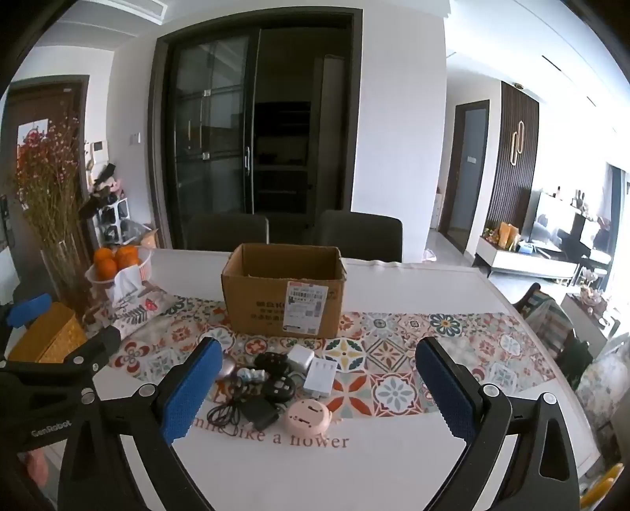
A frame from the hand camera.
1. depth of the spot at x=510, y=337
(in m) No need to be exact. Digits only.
0.5
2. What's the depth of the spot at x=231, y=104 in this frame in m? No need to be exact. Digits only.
1.4
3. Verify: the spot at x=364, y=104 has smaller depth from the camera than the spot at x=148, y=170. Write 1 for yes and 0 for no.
1
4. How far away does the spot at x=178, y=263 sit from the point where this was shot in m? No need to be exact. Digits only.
0.8
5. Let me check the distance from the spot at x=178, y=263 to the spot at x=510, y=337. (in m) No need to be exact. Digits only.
1.1
